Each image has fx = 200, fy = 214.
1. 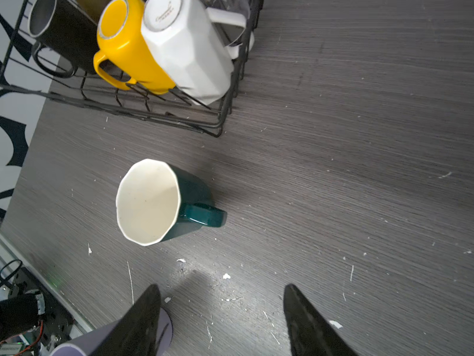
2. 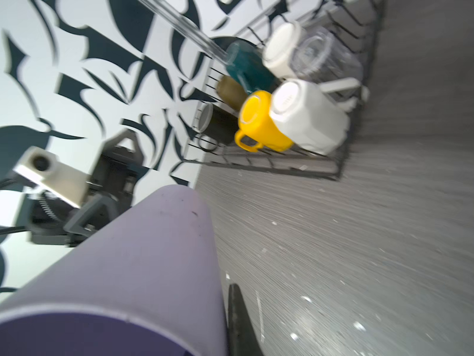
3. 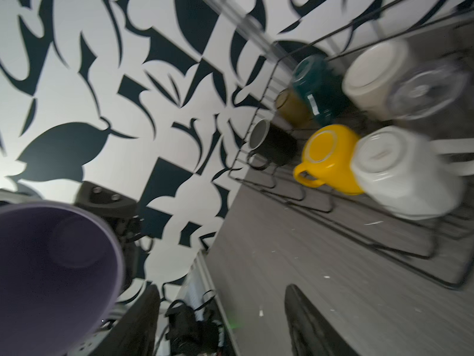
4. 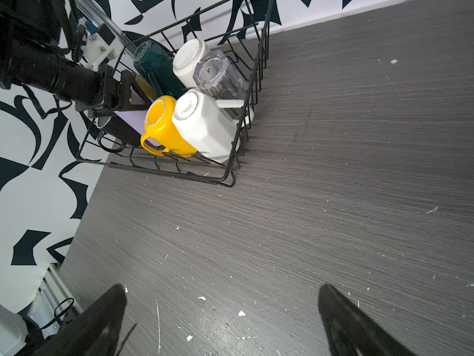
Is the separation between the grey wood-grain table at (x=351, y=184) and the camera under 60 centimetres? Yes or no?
Yes
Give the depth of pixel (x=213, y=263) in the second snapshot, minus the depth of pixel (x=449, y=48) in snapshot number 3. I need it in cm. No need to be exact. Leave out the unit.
-25
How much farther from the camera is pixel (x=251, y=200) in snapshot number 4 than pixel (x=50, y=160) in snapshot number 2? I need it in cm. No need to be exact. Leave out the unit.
11
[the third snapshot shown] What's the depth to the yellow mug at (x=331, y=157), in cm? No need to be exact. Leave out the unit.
29
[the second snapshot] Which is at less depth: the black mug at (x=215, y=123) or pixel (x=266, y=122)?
pixel (x=266, y=122)
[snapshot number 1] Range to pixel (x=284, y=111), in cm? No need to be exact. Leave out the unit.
29
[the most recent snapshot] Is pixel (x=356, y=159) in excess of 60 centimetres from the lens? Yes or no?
No
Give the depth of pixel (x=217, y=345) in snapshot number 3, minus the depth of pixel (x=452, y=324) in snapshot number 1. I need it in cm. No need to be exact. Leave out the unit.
28
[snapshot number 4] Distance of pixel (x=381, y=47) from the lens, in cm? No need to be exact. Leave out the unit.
34
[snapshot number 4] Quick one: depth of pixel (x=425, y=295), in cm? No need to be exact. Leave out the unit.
22
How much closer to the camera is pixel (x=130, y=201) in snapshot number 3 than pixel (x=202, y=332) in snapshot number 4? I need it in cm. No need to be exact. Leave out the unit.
11
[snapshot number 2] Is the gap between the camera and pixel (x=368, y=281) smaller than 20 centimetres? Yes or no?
No
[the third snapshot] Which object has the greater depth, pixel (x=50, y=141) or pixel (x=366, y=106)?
pixel (x=50, y=141)
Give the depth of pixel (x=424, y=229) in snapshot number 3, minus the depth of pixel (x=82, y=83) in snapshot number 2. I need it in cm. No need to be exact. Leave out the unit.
-26
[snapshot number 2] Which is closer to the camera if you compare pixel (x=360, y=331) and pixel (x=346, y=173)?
pixel (x=360, y=331)
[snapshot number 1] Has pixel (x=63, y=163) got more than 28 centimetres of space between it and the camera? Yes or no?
Yes
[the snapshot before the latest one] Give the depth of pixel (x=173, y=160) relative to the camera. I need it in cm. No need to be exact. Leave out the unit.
63
